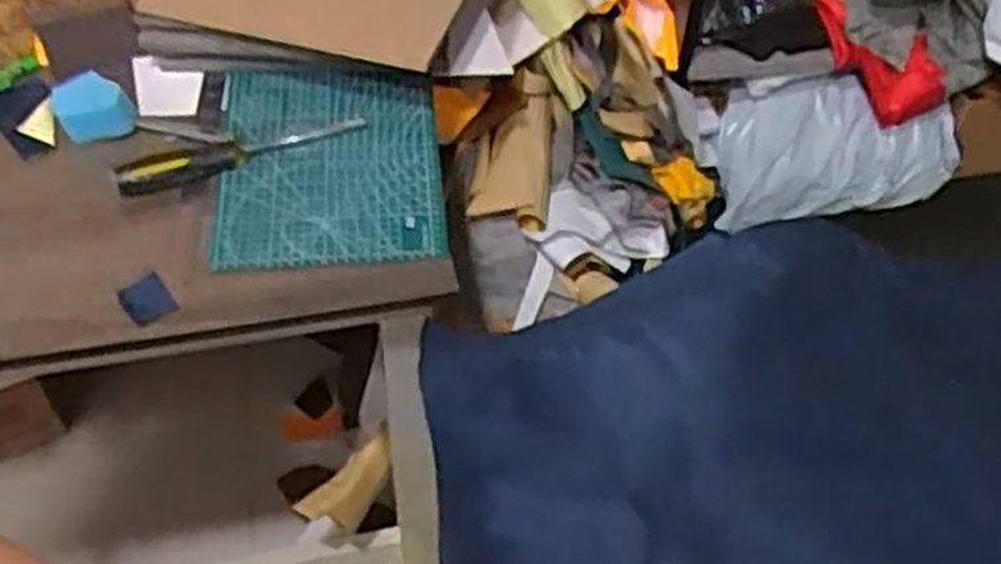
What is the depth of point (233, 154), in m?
1.02
